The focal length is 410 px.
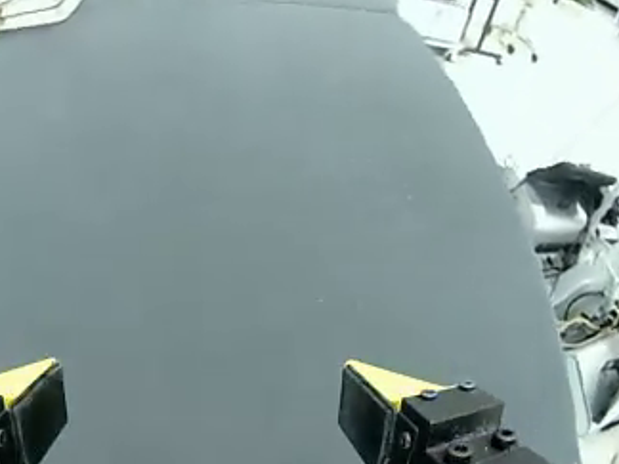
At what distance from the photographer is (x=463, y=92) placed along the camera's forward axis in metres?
1.923

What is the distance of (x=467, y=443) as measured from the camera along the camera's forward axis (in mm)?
80

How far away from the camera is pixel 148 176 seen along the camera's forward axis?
33.0 cm

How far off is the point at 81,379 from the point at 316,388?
159 millimetres

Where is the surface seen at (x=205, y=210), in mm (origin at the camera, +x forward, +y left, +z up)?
(320, 84, 17)

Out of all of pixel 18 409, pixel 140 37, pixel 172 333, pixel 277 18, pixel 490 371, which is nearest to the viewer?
pixel 18 409

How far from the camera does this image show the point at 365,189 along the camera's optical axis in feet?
1.188

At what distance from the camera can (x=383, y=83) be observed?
0.467 metres

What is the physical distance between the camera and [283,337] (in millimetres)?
273

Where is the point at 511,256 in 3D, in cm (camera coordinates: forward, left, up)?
(35.1, -19.4, -2.3)

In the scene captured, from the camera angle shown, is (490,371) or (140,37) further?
(140,37)

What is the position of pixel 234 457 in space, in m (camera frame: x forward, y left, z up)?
(0.222, 0.039, -0.141)

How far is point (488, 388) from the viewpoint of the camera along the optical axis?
0.277m

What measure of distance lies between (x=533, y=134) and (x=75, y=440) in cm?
223.1

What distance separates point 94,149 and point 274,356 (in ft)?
0.831

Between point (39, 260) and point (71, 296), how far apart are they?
0.155 feet

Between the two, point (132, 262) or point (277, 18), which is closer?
point (132, 262)

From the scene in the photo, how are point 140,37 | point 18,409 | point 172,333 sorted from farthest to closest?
point 140,37 > point 172,333 > point 18,409

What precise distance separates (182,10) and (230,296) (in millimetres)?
460

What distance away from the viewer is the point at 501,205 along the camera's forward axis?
0.385 m

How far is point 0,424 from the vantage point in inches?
2.12

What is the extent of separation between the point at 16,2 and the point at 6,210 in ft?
1.520

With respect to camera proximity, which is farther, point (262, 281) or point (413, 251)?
point (413, 251)
